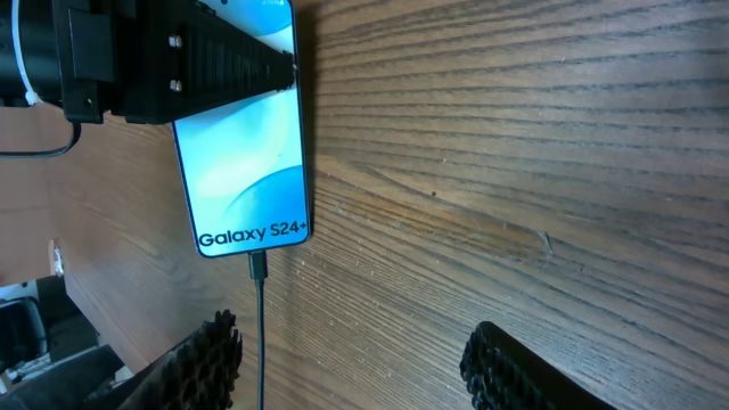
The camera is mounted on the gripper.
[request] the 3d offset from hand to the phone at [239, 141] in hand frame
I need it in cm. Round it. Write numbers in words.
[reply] Left eight centimetres, up one centimetre, forward fifteen centimetres
